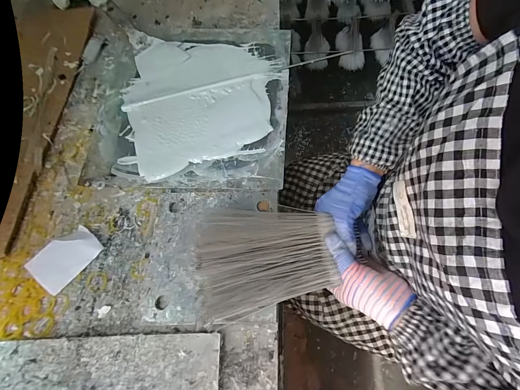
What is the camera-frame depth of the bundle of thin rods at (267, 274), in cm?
38.5
